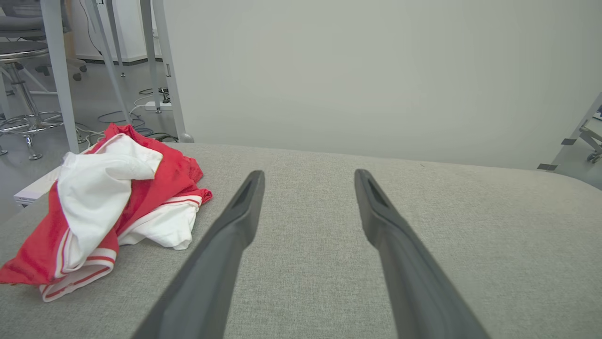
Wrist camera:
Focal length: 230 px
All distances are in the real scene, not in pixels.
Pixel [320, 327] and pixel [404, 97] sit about 0.595 m from each other.
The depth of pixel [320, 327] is 0.197 m.
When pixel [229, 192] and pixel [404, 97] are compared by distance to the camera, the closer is pixel [229, 192].
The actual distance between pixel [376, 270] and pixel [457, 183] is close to 0.270 m.
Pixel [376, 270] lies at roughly 0.243 m from the camera.
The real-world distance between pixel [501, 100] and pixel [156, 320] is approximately 0.826 m.
